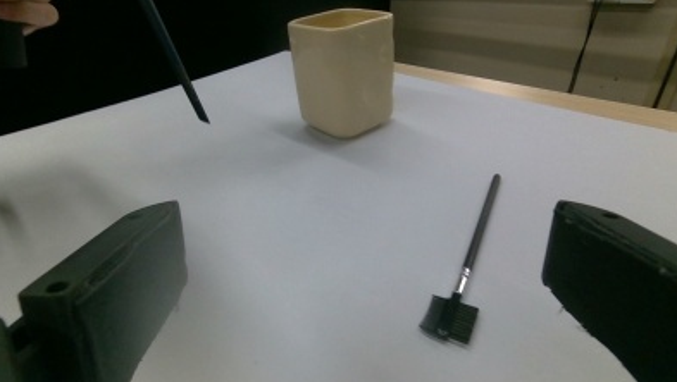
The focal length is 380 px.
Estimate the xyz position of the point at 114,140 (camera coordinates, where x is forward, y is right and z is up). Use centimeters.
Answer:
(44.4, -27.1, 6.1)

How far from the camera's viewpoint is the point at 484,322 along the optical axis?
19.9 cm

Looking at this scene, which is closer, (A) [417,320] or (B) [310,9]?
(A) [417,320]

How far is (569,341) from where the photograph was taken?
0.612 feet

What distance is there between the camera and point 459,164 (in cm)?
33.0

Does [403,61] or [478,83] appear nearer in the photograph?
[478,83]

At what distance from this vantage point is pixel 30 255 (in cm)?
27.8

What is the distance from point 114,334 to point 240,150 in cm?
34.1

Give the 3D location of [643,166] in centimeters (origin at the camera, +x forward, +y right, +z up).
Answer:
(30.3, 24.4, 2.0)

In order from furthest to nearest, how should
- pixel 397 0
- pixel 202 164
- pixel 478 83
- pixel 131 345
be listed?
pixel 397 0, pixel 478 83, pixel 202 164, pixel 131 345

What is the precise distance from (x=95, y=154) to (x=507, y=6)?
1407 mm

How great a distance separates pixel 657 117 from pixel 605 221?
1.482 feet

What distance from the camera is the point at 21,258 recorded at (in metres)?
0.275

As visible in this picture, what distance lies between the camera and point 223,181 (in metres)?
0.341

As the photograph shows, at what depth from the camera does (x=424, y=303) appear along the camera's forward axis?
21.3 cm

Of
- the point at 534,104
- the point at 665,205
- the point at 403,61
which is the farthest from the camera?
the point at 403,61

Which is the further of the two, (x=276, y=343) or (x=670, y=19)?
(x=670, y=19)

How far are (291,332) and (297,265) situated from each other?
50 mm

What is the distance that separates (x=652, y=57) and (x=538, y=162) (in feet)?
3.938

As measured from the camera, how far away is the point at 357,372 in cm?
18.3

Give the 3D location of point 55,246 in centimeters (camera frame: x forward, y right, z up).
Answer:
(28.3, -21.9, -4.3)

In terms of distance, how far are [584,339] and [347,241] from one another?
0.468ft

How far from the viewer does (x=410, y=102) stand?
45.1cm
